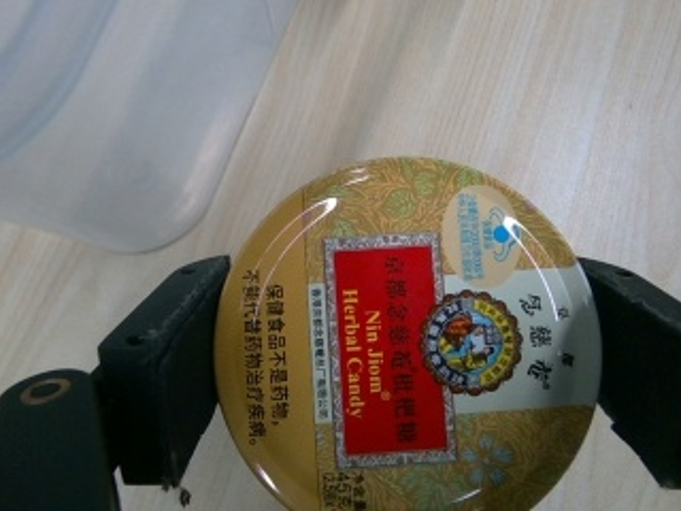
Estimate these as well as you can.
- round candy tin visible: Yes
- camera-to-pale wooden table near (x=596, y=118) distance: 6.7 inches
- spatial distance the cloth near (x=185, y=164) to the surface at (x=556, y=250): Not in this picture
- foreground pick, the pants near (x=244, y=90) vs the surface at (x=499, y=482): Pants not found
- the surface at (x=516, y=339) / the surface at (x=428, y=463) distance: 1.0 inches
